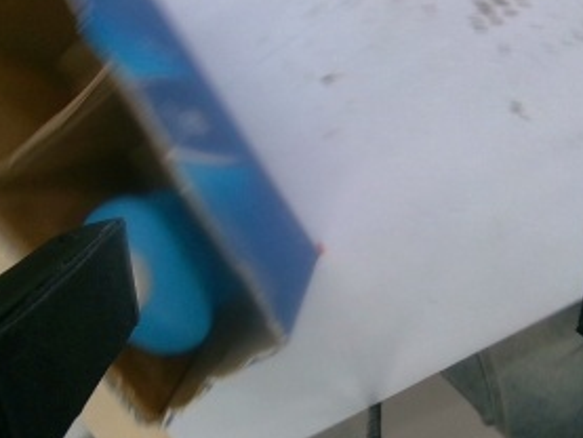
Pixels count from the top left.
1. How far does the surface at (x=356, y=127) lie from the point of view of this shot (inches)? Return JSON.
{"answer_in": 14}
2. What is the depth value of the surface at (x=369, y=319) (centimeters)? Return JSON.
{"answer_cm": 39}
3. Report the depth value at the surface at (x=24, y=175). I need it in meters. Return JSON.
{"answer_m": 0.26}
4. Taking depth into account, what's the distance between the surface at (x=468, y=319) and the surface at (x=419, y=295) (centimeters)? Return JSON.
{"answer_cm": 5}
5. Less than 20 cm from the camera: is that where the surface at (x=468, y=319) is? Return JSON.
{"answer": false}
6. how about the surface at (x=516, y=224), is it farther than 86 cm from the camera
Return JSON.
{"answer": false}
